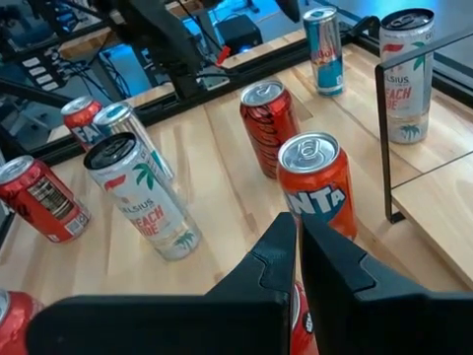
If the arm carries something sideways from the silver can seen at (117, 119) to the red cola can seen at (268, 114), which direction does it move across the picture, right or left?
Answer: right
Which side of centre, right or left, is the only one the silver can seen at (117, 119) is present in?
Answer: left
